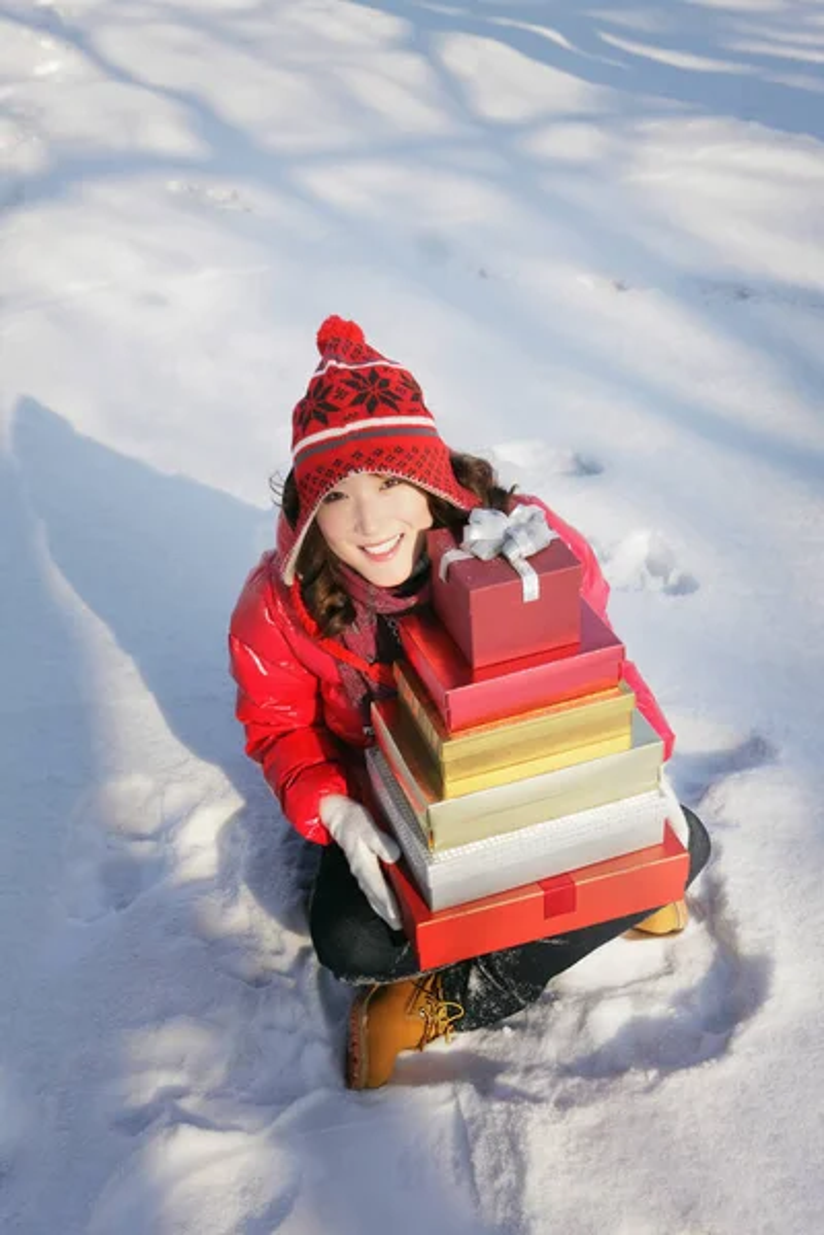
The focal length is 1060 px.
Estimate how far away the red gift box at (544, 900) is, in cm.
123.9
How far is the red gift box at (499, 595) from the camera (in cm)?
106.1
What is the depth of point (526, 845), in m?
1.206
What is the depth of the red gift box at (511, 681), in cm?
109.0
